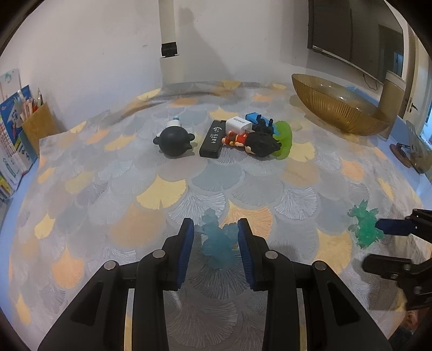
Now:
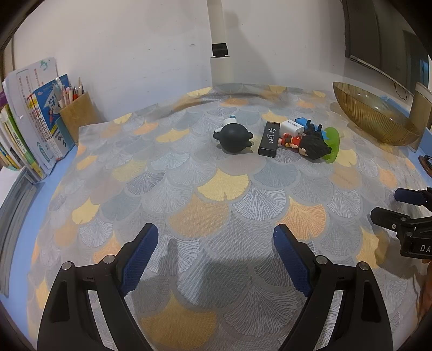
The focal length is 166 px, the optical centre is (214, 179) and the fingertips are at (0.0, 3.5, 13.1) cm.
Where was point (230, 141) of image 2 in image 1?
[170, 145]
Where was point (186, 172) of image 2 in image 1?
[127, 181]
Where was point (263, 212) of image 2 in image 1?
[198, 220]
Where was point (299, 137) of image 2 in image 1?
[246, 135]
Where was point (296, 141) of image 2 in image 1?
[242, 138]
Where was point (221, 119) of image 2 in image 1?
[166, 122]
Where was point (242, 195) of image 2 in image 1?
[177, 202]
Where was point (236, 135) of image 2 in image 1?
[175, 139]
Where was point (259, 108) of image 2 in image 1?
[208, 106]
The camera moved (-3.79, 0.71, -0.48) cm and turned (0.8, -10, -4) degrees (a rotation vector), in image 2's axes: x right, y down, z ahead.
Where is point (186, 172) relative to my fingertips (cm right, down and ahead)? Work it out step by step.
In image 1: (127, 181)
Lens distortion: too large to triangulate
Depth by eye ≈ 20.3 cm
Right of the camera = (x − centre x) × depth ÷ focal length = (186 − 214) × 20.3 ÷ 166 = -3.4 cm
Down from the camera = (y − centre y) × depth ÷ focal length = (172 − 179) × 20.3 ÷ 166 = -0.9 cm
From the fingertips = (right, down, depth) − fingertips = (-3.4, -0.9, 20.3) − (0.0, 3.5, 13.1) = (-3.4, -4.4, 7.2) cm
Would closing now pinch that exact spot? no
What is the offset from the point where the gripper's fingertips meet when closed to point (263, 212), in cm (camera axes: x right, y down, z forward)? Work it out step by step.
In image 1: (198, 220)
Lens distortion: small
Without the rotation = (198, 220) rotated by (-0.8, 10, 4) degrees = (224, 222)
Parallax in x = 224 − 263 = -39 px
Pixels from centre = 224 − 214 = 10 px
Depth = (focal length × move right − pixels from centre × move ahead) ÷ parallax = (166 × (-3.79) − 10 × (-0.48)) ÷ (-39) = (-629.14 − (-4.8)) ÷ (-39) = -624.34 ÷ (-39) = 16.0 cm
Right of the camera ≈ 5.0 cm
Down from the camera ≈ 3.3 cm
From the fingertips = (right, down, depth) − fingertips = (5.0, 3.3, 16.0) − (0.0, 3.5, 13.1) = (5.0, -0.2, 2.9) cm
Would closing now pinch that exact spot? no
